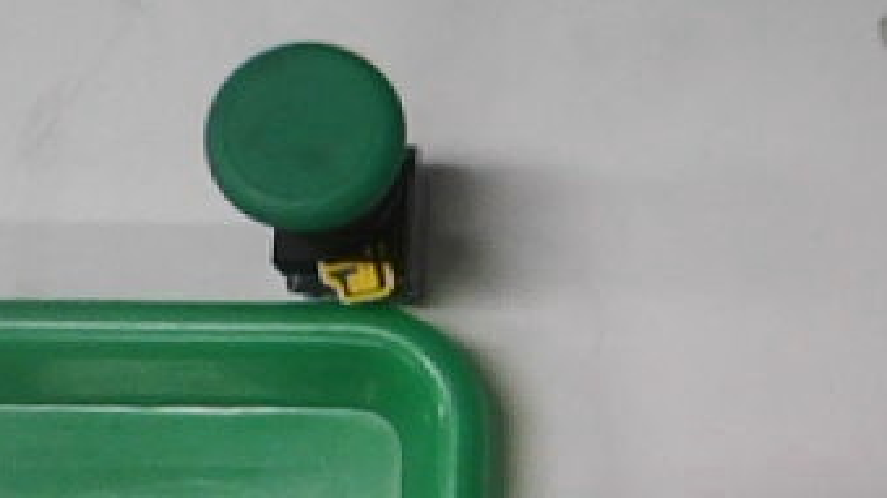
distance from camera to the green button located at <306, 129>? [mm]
I'd say 246 mm.
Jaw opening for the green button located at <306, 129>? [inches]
I'd estimate 1.5 in.
